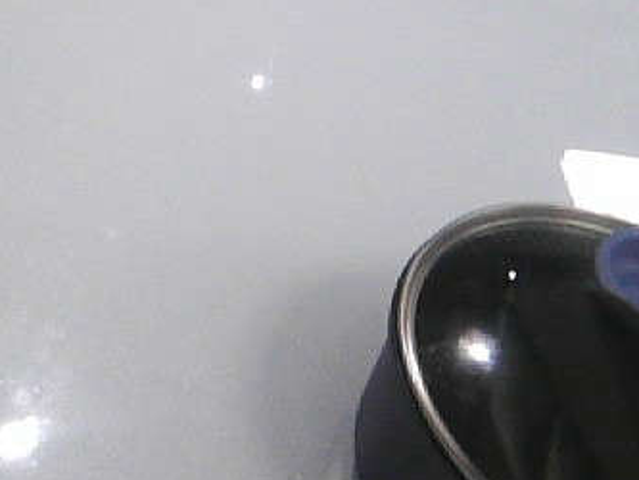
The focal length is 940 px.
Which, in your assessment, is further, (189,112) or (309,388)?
(189,112)

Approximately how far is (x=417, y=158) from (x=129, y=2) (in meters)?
0.226

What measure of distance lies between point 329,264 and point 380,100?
6.23 inches

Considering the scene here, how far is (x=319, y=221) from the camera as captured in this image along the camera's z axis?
20.62 inches

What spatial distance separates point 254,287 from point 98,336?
0.083 metres

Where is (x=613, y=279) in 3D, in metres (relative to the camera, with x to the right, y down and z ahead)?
(0.100, 0.013, 0.340)

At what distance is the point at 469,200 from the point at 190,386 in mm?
217

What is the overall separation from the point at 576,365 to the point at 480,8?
66.7cm

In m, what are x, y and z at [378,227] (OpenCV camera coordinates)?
(0.033, -0.007, 0.532)

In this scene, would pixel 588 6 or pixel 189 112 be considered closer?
pixel 189 112

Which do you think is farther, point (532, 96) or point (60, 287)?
point (532, 96)

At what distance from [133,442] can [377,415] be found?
0.105 m

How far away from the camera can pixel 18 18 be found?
0.591 metres

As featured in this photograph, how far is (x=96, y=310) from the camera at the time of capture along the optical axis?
0.449 metres

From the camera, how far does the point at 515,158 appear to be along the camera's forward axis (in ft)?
1.994

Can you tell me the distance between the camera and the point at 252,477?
41.1 centimetres

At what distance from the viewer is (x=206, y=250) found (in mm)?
490

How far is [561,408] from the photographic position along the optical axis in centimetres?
9.6

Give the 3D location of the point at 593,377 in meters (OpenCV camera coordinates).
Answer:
(0.027, 0.013, 0.098)

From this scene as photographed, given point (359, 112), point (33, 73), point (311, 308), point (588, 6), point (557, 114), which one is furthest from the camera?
point (588, 6)

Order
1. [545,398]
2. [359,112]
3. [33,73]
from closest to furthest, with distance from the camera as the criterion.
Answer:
[545,398] → [33,73] → [359,112]

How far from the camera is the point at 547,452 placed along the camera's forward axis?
0.324ft

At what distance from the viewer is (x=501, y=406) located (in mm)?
112
